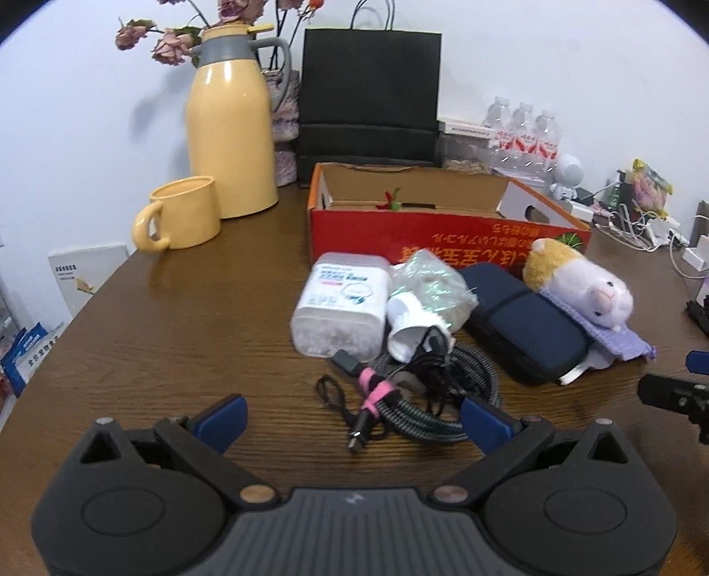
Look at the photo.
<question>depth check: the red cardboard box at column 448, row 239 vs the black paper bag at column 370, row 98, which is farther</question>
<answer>black paper bag</answer>
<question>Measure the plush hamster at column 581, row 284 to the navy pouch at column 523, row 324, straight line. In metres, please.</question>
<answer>0.072</answer>
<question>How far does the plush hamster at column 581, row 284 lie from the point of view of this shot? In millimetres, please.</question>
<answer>229</answer>
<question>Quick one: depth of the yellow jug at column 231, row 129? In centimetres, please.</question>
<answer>38.4</answer>
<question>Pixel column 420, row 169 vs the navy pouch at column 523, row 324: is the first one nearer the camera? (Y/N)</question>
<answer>N.</answer>
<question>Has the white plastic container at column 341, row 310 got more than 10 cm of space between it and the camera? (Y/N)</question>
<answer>Y.</answer>
